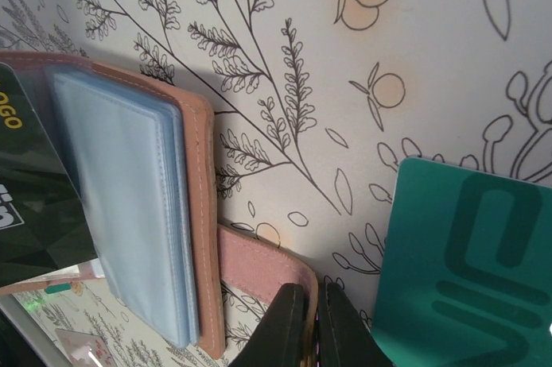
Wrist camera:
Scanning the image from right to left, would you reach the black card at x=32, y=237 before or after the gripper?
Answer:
after
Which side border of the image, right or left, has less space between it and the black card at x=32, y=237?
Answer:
left
